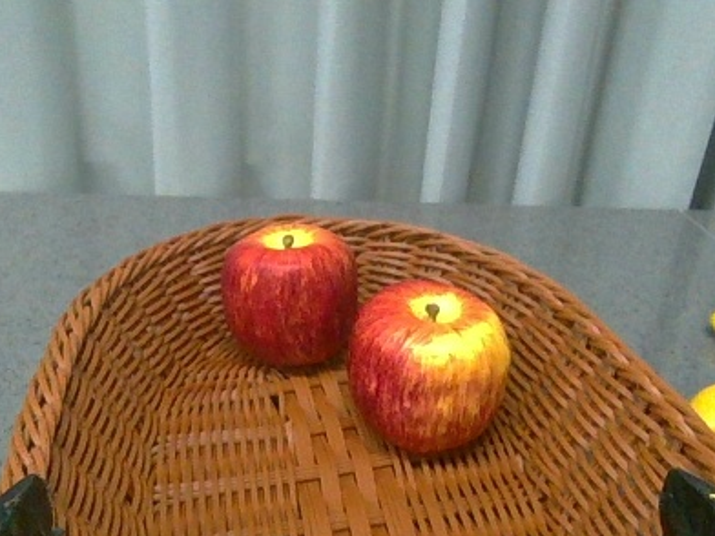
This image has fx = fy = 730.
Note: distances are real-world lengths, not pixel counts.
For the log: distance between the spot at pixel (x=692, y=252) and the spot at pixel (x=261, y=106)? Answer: Best guess: 0.380 metres.
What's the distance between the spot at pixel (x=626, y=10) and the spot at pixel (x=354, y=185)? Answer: Close to 0.266 metres.
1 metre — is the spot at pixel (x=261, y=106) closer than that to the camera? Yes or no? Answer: Yes
